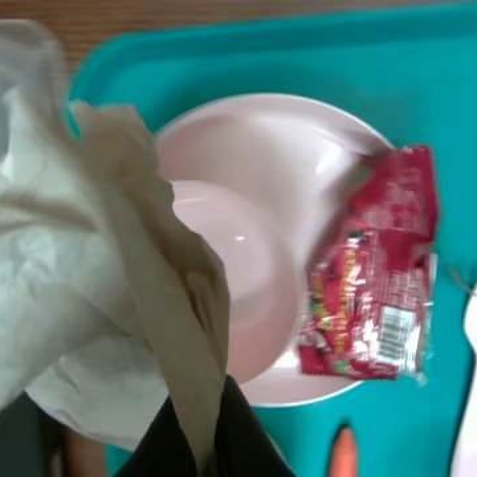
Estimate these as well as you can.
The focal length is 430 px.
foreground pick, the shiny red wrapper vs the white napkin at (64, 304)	The white napkin.
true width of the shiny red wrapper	6 cm.
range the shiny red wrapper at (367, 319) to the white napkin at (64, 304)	18 cm.
